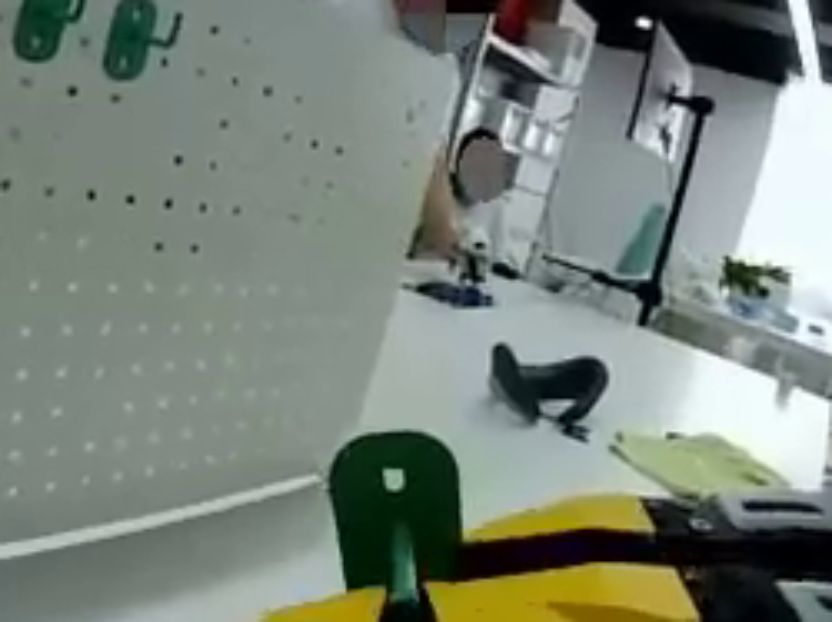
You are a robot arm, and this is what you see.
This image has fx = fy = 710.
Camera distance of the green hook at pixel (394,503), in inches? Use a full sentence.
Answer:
The distance from the camera to the green hook at pixel (394,503) is 5.2 in.
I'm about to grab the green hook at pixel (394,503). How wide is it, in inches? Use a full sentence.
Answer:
A gripper closing on the green hook at pixel (394,503) needs an opening of about 1.0 in.
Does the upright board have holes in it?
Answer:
Yes, the board is dotted with holes.
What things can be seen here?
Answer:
There is a pegboard, green hooks, a white table, a curved black object, a yellow-green cloth, a plant, shelves, a person and a black stand.
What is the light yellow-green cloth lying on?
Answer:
The white table.
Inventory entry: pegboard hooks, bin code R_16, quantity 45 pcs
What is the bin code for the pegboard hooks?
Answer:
The bin code is R_16.
